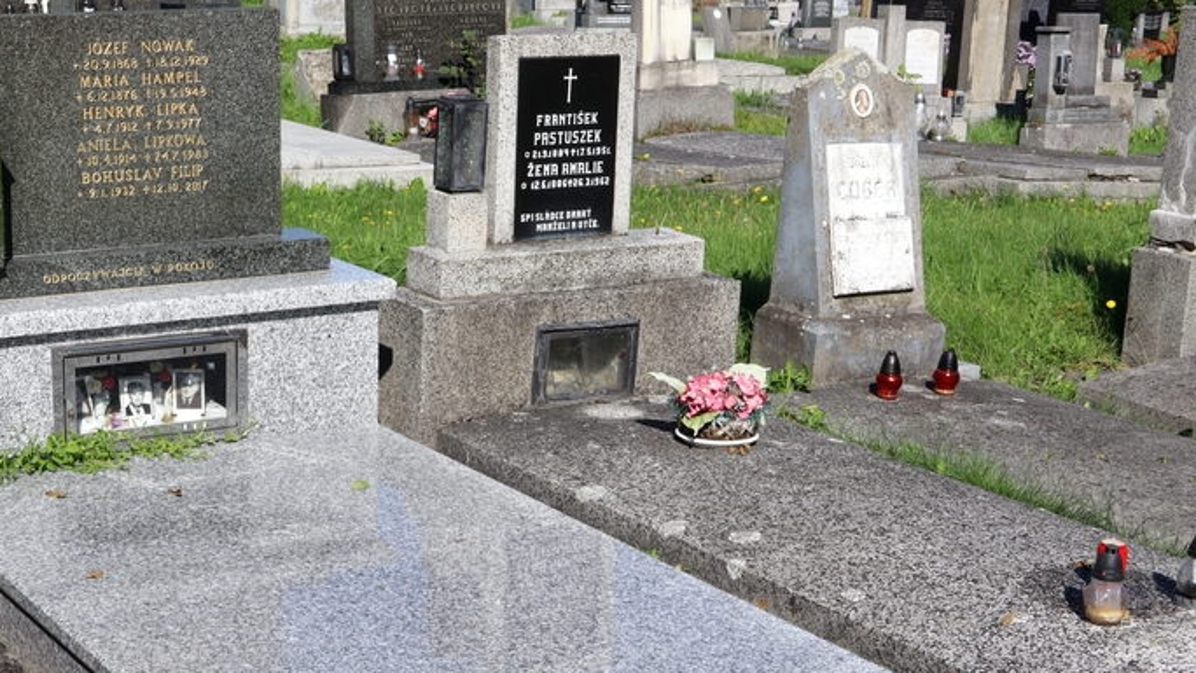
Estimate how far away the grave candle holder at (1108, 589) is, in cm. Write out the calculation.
Edge pixels: (1105, 542), (1105, 625)
Real size ~ 23.5 cm
Size in the image = 625 - 542 = 83 px
Focal length ~ 1810 px
Distance from the camera = focal length * real size / size in the image = 1810 * 23.5 / 83 = 512.5 cm
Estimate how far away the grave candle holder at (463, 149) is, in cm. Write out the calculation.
Edge pixels: (462, 95), (458, 192)
Real size ~ 38.7 cm
Size in the image = sqrt((462 - 458)**2 + (192 - 95)**2) = 97 px
Distance from the camera = focal length * real size / size in the image = 1810 * 38.7 / 97 = 722.1 cm
